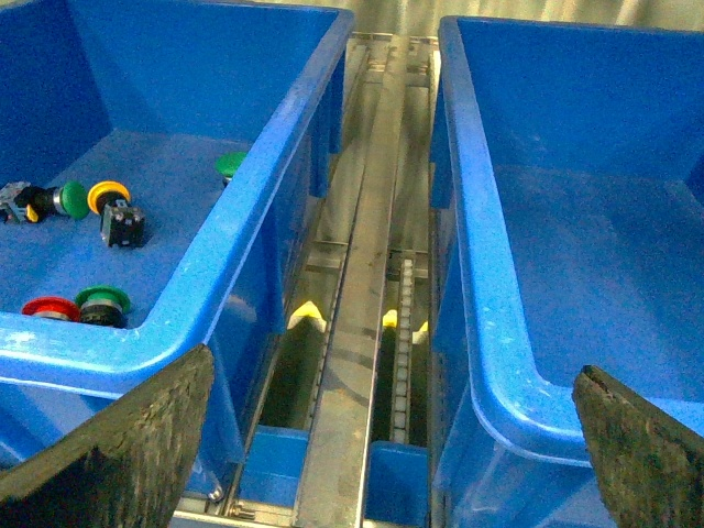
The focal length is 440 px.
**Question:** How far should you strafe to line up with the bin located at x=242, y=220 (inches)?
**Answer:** 2.2 inches left

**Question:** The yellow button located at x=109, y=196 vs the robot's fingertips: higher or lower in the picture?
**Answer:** higher

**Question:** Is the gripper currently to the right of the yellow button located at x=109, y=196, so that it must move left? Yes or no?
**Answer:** yes

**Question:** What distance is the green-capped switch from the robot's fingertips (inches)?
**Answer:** 12.0 inches

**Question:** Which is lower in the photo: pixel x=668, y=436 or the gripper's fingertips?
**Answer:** pixel x=668, y=436

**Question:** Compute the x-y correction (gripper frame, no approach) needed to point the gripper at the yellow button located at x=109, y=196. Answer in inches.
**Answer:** 9.8 inches left; 3.3 inches down

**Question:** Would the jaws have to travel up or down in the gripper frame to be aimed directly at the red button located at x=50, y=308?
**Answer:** down

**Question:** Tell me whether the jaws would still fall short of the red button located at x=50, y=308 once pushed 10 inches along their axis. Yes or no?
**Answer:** no

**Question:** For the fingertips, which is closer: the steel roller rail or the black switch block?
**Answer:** the steel roller rail

